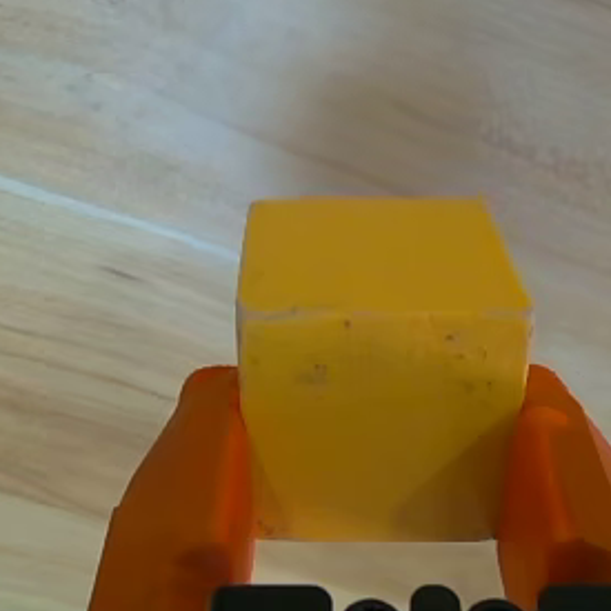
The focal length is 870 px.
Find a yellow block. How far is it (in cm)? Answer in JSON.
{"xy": [383, 307], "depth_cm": 12.1}
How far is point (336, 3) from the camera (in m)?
0.181
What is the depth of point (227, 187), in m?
0.200
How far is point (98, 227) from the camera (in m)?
0.206
